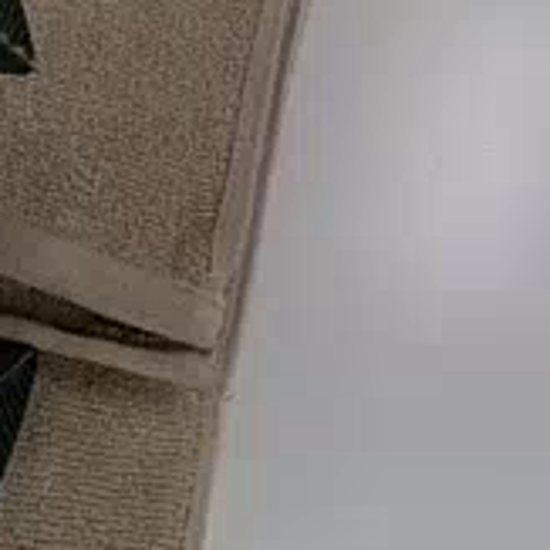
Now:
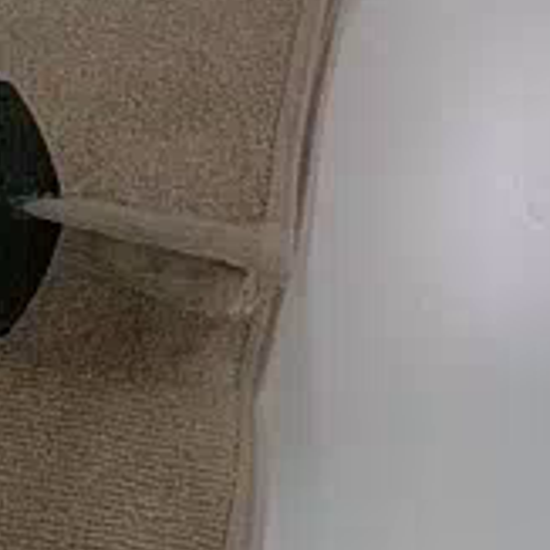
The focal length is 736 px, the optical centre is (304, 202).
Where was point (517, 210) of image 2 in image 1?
[421, 182]
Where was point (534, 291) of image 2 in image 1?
[427, 271]
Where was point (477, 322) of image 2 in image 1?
[358, 298]
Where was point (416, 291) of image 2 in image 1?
[293, 259]
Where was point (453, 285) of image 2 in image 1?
[337, 256]
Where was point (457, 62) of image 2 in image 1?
[378, 14]
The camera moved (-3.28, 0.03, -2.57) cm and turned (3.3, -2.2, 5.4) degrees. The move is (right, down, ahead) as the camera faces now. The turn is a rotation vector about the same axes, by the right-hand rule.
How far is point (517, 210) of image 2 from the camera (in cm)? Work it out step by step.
Match in image 1: (421, 182)
Lens distortion: small
Without the rotation = (421, 182) rotated by (-3.3, 2.2, -5.4) degrees = (450, 212)
Parallax in x = 450 - 517 = -67 px
Pixels from centre = 450 - 304 = 146 px
Depth = (focal length * move right - pixels from centre * move ahead) / parallax = (736 * (-3.28) - 146 * (-2.57)) / (-67) = (-2414.08 - (-375.22)) / (-67) = -2038.86 / (-67) = 30.4 cm
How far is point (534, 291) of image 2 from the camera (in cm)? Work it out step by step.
Match in image 1: (427, 271)
Lens distortion: small
Without the rotation = (427, 271) rotated by (-3.3, 2.2, -5.4) degrees = (465, 301)
Parallax in x = 465 - 534 = -69 px
Pixels from centre = 465 - 304 = 161 px
Depth = (focal length * move right - pixels from centre * move ahead) / parallax = (736 * (-3.28) - 161 * (-2.57)) / (-69) = (-2414.08 - (-413.77)) / (-69) = -2000.31 / (-69) = 29.0 cm
